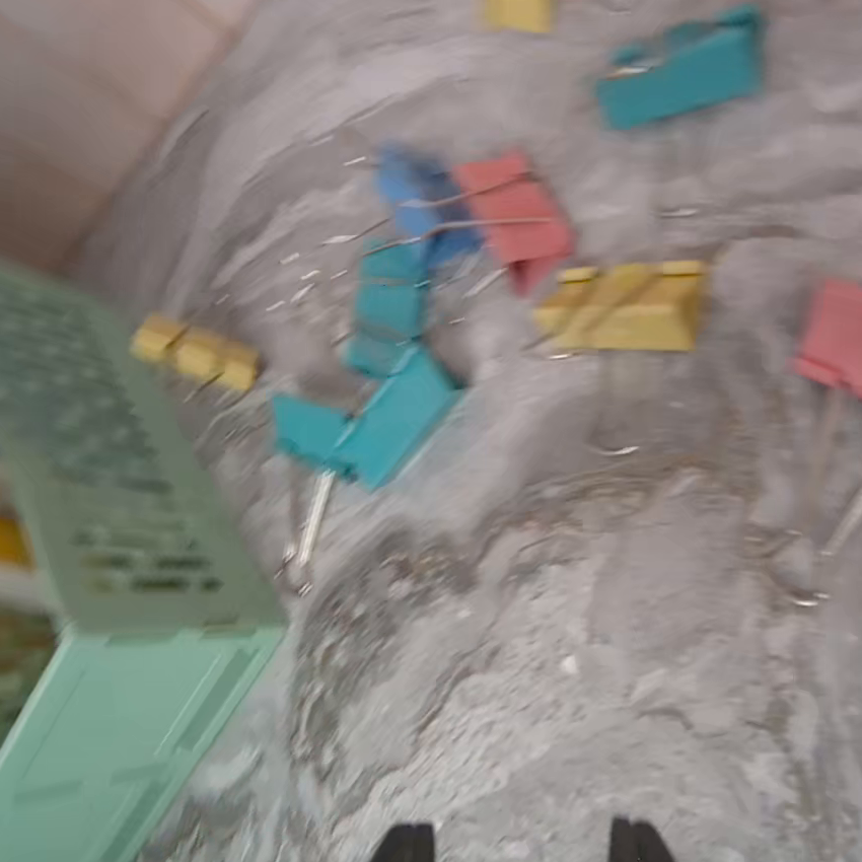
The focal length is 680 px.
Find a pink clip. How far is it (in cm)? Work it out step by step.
Pixel: (501, 185)
Edges: (485, 233), (549, 193)
Apparent size = √((549 - 485)² + (233 - 193)²) = 75 px
True size ≈ 2.8 cm
Depth = focal length × true size / apparent size = 680 × 2.8 / 75 = 25.4 cm
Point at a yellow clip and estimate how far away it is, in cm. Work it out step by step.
Pixel: (630, 307)
Edges: (536, 305), (702, 305)
Apparent size = 702 - 536 = 166 px
True size ≈ 5.7 cm
Depth = focal length × true size / apparent size = 680 × 5.7 / 166 = 23.3 cm
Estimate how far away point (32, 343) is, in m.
0.34
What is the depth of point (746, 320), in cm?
21.2
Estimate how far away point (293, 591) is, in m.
0.30
